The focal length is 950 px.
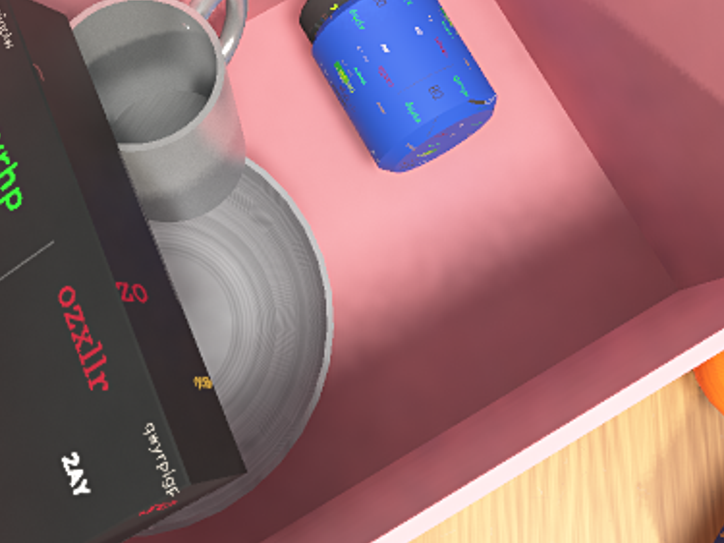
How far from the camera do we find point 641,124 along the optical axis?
16.85 inches

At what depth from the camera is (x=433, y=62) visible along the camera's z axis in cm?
45.4

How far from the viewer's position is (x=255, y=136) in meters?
0.524

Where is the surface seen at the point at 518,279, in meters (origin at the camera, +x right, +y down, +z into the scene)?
(0.084, 0.004, 0.511)

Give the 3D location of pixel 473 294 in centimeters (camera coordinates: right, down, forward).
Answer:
(6.0, 1.2, 51.1)

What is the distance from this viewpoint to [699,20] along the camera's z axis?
327 mm

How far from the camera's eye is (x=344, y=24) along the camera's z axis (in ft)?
1.509

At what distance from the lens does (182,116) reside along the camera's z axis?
0.462 m

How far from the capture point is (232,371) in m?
0.505

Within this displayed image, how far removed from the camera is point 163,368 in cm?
31.0

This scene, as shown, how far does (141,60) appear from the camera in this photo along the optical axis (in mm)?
433
